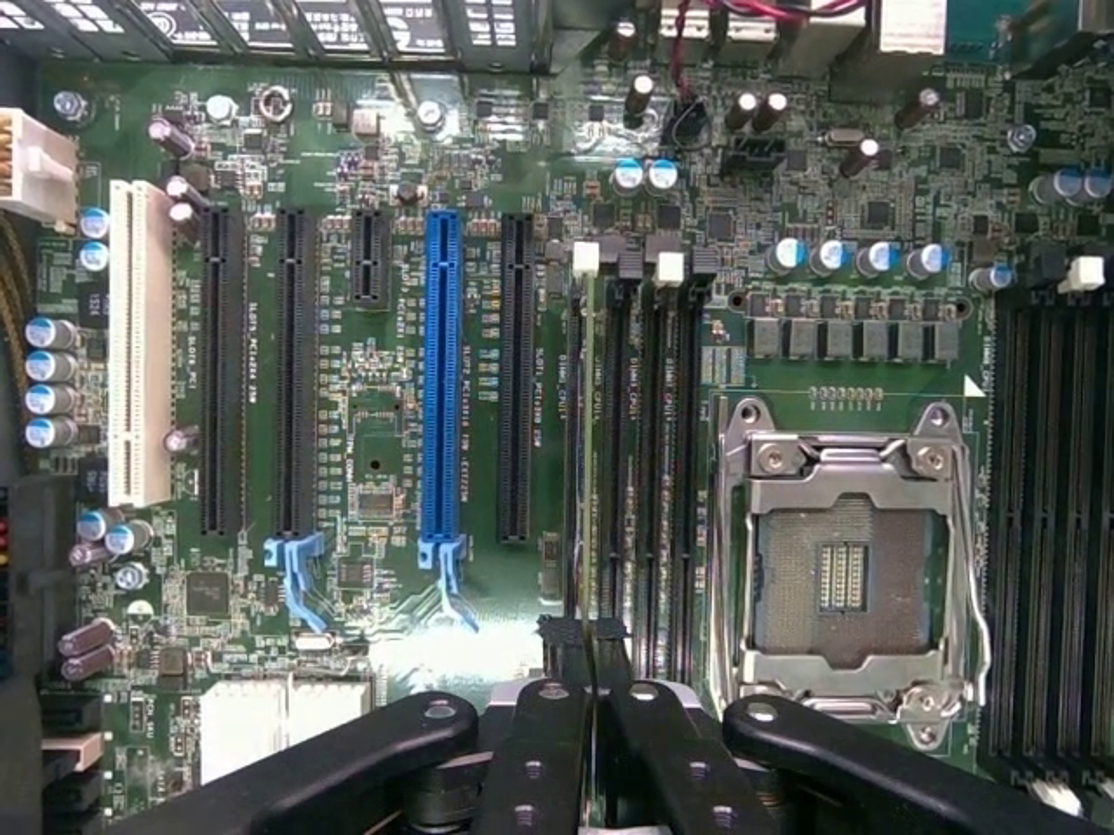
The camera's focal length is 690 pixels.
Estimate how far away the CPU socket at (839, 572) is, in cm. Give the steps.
Real size ≈ 7.8 cm
Opposite edges: (709, 569), (975, 577)
Apparent size = √((975 - 709)² + (577 - 569)²) = 266 px
Depth = focal length · real size / apparent size = 690 · 7.8 / 266 = 20.2 cm
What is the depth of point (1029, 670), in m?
0.200
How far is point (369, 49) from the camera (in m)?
0.185
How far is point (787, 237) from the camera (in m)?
0.198
